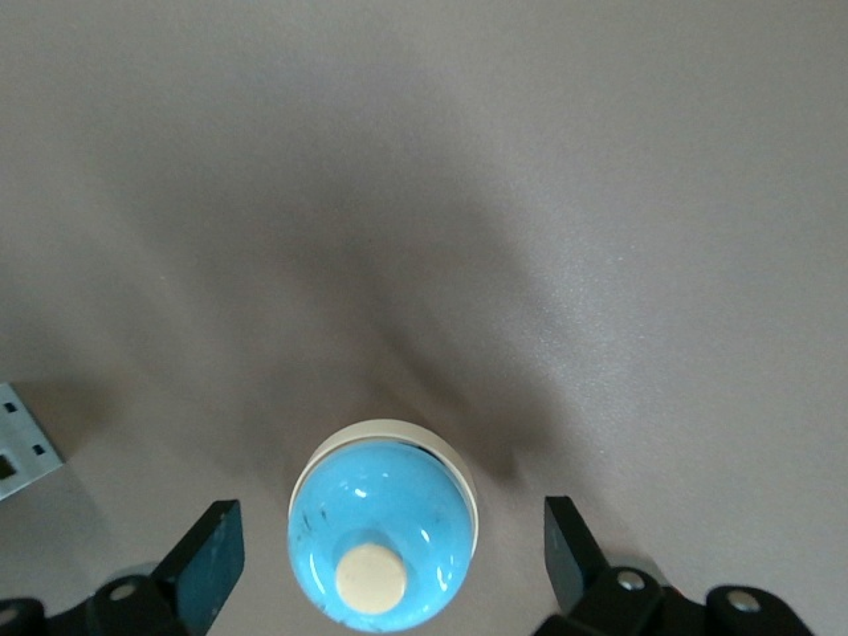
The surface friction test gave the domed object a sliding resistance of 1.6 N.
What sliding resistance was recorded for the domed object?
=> 1.6 N
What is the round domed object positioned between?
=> It is between the two gripper fingers.
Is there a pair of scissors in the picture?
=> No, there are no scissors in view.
Which direction and how far sideways to align the fingertips with the blue bell @ (x=380, y=524) in m?
=> left by 0.002
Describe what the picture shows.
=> A shiny blue dome with a cream button and rim sits on a plain grey surface near two black gripper fingers, with part of a pale metal piece with holes at the left edge.
